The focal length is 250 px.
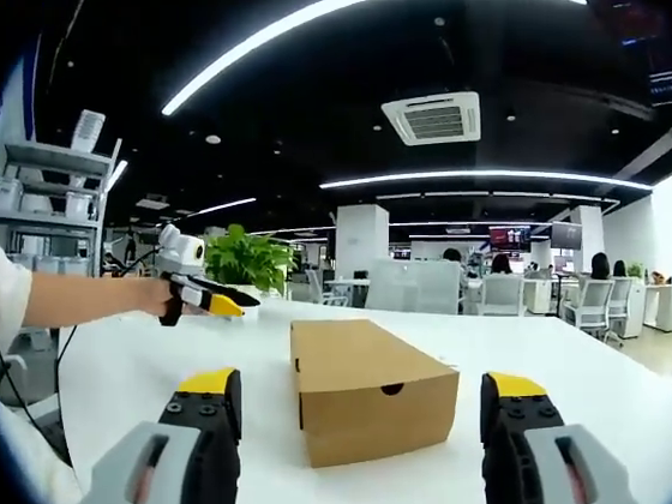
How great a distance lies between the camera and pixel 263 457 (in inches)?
7.33

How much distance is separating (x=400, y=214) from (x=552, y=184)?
11.330 ft

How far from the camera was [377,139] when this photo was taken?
3054 millimetres

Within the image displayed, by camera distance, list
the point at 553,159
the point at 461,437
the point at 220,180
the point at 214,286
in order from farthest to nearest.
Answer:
the point at 220,180
the point at 553,159
the point at 214,286
the point at 461,437

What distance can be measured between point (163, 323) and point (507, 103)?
3.08 metres

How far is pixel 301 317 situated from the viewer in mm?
955

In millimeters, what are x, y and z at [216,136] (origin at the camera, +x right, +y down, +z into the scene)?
(-1639, -1577, 2904)

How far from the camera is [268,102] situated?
2354 mm

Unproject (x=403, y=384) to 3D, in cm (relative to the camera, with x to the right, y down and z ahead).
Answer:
(5.9, 11.8, 19.8)

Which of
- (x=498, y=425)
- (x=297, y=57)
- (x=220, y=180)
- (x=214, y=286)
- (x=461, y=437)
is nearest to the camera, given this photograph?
(x=498, y=425)

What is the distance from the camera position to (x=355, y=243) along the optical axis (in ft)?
16.48

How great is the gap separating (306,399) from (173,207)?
254.03 inches

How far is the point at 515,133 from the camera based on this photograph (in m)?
2.33

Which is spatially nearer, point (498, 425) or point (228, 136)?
point (498, 425)

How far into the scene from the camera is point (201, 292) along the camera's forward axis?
1.048ft

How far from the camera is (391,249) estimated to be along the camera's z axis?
5.23m

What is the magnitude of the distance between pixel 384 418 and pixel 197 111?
10.736ft

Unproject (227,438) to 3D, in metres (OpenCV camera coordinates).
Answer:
(-0.039, 0.063, 0.063)

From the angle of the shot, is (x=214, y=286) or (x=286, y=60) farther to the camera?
(x=286, y=60)

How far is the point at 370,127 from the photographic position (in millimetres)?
2814

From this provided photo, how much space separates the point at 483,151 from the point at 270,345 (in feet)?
11.96

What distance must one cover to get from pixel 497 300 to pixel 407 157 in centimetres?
234.9

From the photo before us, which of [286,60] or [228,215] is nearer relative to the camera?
[286,60]
